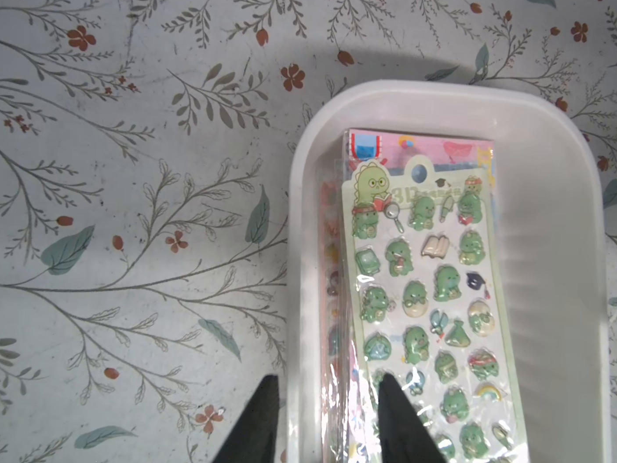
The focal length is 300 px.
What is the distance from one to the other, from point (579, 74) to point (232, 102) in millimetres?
267

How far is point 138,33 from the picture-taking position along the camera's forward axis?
0.19 m

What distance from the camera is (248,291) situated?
192mm

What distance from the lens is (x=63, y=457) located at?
18.1 cm

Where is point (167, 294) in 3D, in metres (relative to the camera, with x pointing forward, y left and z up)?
(0.188, 0.085, -0.036)

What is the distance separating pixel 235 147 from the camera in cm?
19.2

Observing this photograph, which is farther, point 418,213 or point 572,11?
point 572,11

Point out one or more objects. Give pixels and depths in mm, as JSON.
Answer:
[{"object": "pink sheet", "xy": [421, 146], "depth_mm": 166}]

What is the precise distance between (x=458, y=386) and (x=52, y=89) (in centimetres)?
28.4

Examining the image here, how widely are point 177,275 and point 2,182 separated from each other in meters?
0.11

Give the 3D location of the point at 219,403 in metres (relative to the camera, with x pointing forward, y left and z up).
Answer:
(0.189, 0.054, -0.099)

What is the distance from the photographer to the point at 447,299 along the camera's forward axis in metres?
0.16

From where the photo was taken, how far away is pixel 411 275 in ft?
0.53

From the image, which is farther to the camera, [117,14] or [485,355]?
[117,14]

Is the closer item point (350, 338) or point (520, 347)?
point (350, 338)

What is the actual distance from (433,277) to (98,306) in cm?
19.6

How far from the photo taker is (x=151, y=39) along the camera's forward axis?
0.616 feet

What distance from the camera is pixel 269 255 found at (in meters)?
0.19
